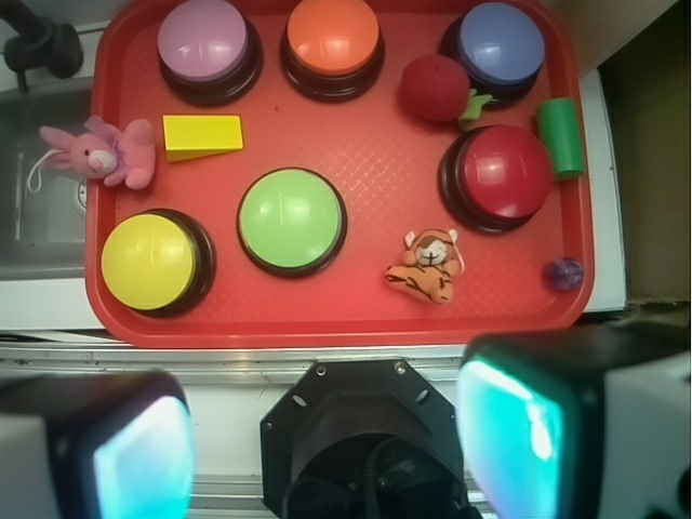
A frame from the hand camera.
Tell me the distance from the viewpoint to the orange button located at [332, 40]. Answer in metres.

Approximately 0.261 metres.

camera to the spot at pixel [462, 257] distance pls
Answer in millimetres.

About 291 millimetres.

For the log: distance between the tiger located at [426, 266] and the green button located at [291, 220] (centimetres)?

The distance is about 10.5 centimetres.

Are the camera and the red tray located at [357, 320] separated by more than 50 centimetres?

No.

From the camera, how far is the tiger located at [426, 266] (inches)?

Roughly 10.4 inches.

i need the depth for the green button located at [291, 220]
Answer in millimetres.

About 253 millimetres from the camera.

